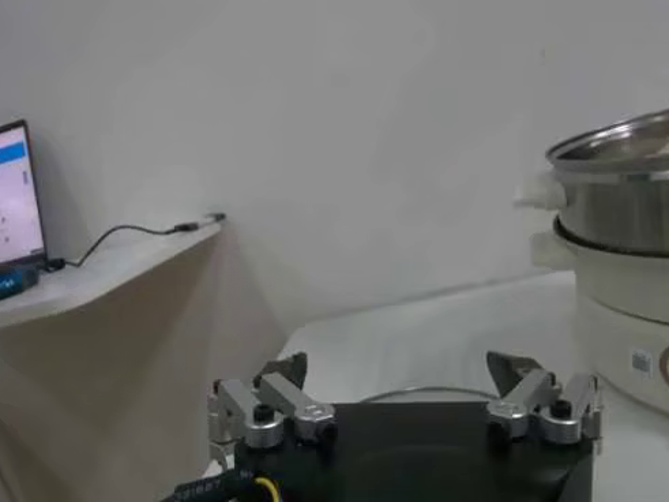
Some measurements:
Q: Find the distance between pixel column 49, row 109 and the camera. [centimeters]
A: 81cm.
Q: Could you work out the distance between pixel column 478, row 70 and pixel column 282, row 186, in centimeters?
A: 35cm.
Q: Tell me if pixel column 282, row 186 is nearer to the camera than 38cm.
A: No.
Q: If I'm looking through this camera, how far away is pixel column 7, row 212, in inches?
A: 32in.
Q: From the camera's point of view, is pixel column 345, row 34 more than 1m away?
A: No.
